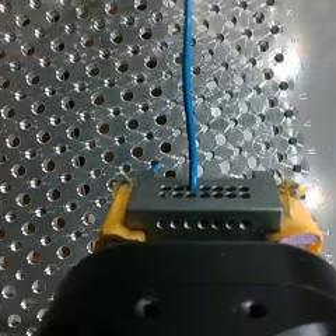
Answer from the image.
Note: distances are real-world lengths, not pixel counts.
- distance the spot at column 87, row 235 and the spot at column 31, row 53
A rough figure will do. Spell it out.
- one hundred thirty-seven millimetres
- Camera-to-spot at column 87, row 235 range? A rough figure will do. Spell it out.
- three hundred millimetres
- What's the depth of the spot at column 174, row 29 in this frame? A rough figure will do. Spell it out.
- three hundred thirteen millimetres
